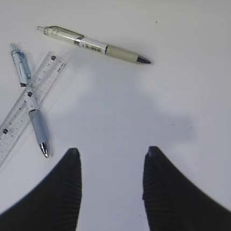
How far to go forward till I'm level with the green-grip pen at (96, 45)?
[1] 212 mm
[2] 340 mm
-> 1
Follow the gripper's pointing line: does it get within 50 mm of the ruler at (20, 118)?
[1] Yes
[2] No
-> 2
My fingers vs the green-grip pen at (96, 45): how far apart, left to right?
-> Left 12 mm.
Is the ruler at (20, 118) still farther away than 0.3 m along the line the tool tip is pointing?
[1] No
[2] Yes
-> 1
